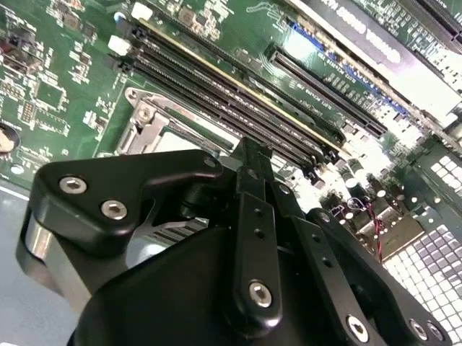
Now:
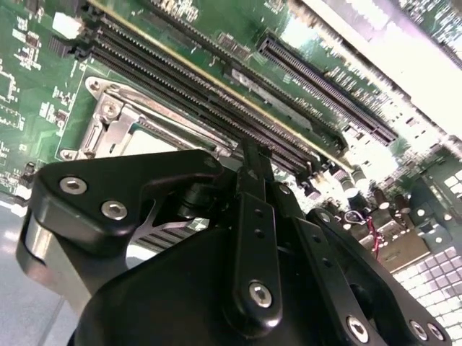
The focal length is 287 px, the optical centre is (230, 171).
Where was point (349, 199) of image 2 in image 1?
[349, 189]
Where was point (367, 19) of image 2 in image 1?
[354, 27]
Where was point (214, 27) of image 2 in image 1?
[232, 44]
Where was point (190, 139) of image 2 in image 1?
[211, 139]
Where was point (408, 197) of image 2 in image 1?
[402, 187]
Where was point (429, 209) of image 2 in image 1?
[421, 196]
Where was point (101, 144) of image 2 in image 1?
[135, 146]
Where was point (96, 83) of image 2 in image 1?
[133, 93]
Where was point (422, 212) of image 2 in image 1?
[415, 199]
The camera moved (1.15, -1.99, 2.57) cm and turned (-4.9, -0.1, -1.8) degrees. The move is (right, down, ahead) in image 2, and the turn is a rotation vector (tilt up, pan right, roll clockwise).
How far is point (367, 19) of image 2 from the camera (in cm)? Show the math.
Match in image 1: (354, 27)
Lens distortion: small
With the camera's turn undone = (354, 27) rotated by (4.9, 0.1, 1.8) degrees = (366, -1)
Shift in y = -1 − 19 = -20 px
Pixels from centre = -1 − 171 = -172 px
Depth = (focal length × move down − pixels from centre × move ahead) / shift = (287 × (-1.99) − (-172) × 2.57) / (-20) = (-571.13 − (-442.04)) / (-20) = -129.09 / (-20) = 6.5 cm
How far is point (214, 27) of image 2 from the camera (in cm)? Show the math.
Match in image 1: (232, 44)
Lens distortion: small
With the camera's turn undone = (232, 44) rotated by (4.9, 0.1, 1.8) degrees = (237, 14)
Shift in x = 237 − 214 = 23 px
Pixels from centre = 237 − 230 = 7 px
Depth = (focal length × move right − pixels from centre × move ahead) / shift = (287 × 1.15 − 7 × 2.57) / 23 = (330.05 − 17.99) / 23 = 312.06 / 23 = 13.6 cm
